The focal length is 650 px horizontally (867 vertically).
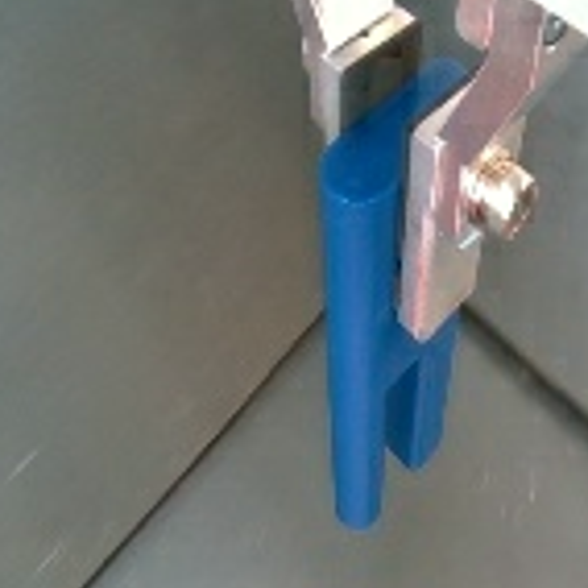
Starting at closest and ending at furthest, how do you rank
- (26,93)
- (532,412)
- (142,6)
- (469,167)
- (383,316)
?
(469,167) → (383,316) → (26,93) → (142,6) → (532,412)

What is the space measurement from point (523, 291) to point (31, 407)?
0.240 meters

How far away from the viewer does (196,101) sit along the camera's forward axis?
1.052ft

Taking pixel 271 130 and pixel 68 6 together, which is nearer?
pixel 68 6

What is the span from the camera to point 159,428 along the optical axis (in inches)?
12.36

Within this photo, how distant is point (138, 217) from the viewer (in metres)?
0.308

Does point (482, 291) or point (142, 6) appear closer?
point (142, 6)

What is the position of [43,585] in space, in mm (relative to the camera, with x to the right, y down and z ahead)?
(-111, 97, 289)

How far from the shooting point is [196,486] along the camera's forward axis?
12.77 inches

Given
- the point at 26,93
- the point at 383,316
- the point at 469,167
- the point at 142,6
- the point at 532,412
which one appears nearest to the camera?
the point at 469,167

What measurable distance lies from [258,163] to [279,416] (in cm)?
9.7

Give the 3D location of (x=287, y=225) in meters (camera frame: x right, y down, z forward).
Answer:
(-0.002, -0.026, 0.346)

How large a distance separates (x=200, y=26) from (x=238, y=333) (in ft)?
0.361

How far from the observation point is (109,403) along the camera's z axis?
0.302 m

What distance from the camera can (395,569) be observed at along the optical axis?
29.7 centimetres

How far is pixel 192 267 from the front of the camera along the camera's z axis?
321mm

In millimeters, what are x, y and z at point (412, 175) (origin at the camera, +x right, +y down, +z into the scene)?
(22, -17, 123)

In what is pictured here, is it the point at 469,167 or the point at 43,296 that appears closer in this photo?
the point at 469,167

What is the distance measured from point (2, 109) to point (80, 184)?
0.036 meters

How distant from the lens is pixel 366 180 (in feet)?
0.439

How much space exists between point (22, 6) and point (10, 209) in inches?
2.43

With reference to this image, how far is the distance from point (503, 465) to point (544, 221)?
9.7cm

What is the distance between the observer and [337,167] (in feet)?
0.445
